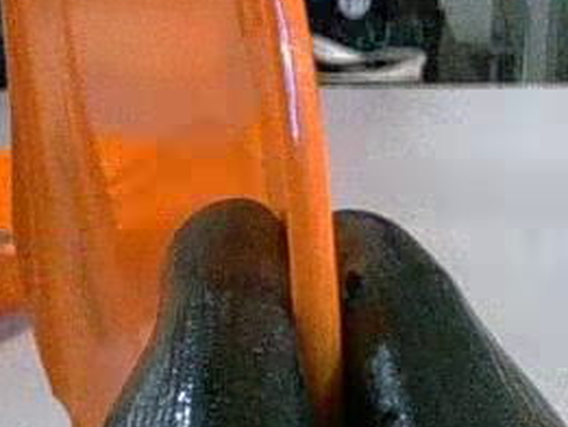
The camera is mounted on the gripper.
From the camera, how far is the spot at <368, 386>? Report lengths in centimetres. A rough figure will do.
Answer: About 7 centimetres from the camera.
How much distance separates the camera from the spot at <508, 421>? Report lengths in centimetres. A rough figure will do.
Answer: It's roughly 6 centimetres from the lens.
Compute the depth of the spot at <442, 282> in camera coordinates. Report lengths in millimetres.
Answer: It's about 76 millimetres away.
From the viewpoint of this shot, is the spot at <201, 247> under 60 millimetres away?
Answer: No
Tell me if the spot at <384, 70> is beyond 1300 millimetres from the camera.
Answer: No
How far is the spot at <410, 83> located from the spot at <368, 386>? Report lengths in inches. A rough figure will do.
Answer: Looks like 38 inches.
